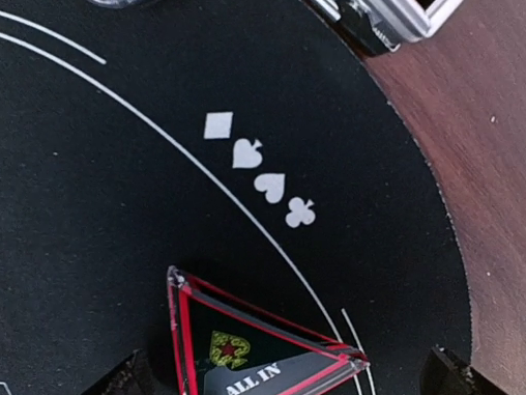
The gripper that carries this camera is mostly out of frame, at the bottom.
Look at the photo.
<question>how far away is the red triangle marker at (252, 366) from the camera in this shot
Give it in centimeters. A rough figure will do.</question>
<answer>10 cm from the camera.</answer>
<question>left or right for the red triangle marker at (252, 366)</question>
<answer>Left, no doubt.</answer>
